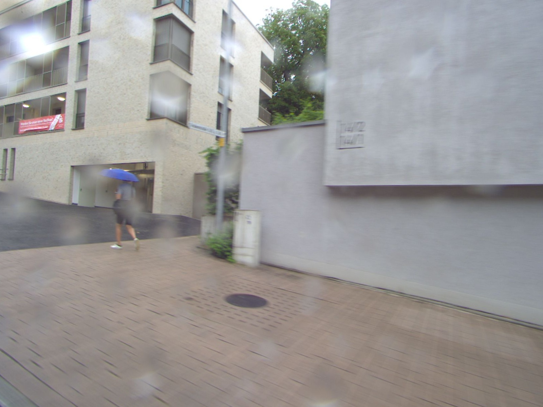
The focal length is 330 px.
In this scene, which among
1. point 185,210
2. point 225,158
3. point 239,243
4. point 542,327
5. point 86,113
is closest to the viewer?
point 542,327

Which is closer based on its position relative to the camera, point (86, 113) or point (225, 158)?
point (225, 158)

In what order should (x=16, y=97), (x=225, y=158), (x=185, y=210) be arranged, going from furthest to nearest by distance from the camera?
(x=16, y=97)
(x=185, y=210)
(x=225, y=158)

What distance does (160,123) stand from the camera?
1705cm

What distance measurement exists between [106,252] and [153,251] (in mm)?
1009

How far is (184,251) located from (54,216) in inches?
301

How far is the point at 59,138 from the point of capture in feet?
67.4

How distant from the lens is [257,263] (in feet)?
24.3

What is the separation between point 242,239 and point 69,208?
1382cm

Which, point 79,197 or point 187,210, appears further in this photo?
point 79,197

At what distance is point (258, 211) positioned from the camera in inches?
293

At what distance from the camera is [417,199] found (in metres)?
6.44

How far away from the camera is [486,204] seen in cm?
596

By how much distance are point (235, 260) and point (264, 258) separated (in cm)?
73

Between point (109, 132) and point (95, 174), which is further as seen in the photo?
point (95, 174)

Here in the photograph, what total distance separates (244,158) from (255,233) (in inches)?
76.9

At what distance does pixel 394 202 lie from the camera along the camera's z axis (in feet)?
21.7

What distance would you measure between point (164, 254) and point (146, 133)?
464 inches

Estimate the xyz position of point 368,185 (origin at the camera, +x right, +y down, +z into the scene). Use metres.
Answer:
(1.85, -0.33, 6.56)

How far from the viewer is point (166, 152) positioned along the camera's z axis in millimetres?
16863

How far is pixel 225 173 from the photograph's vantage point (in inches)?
336

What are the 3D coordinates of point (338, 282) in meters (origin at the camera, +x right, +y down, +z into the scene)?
(1.36, 1.56, 6.86)

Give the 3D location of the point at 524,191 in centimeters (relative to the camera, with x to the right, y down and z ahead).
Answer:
(413, -19, 573)
